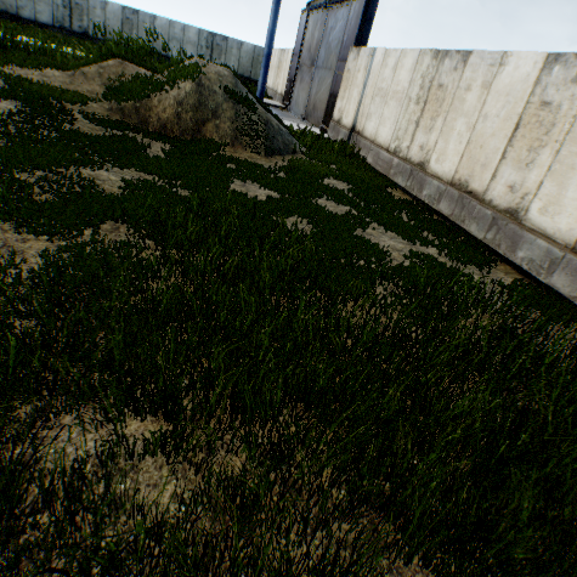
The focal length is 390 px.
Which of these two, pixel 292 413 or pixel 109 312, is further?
pixel 109 312

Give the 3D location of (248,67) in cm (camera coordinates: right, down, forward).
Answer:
(-365, -2055, 3571)

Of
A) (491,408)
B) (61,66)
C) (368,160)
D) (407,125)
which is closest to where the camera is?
(491,408)

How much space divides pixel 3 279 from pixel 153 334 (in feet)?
4.89

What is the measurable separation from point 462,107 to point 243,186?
571cm

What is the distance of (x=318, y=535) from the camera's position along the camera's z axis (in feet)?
7.59

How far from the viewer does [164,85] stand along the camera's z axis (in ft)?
33.4

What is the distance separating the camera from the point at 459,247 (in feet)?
24.5

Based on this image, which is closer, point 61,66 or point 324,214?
point 324,214

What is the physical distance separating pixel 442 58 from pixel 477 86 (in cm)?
198

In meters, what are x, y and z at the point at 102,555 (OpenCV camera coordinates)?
(-0.86, 1.25, 1.91)

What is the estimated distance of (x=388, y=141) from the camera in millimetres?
12371

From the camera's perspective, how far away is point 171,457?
244 cm

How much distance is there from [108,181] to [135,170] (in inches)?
36.3

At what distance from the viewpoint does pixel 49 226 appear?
4.50m

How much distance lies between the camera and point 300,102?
2299 cm

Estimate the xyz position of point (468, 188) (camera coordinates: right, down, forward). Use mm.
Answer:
(4162, -2308, 8687)

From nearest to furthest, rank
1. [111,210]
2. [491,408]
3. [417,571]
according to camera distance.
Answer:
[417,571] < [491,408] < [111,210]

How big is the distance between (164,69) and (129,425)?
11.5m

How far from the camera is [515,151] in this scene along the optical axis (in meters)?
7.48

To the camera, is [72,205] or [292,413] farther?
[72,205]

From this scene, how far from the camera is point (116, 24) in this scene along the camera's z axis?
32.3 metres

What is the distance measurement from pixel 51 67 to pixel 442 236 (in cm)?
1010
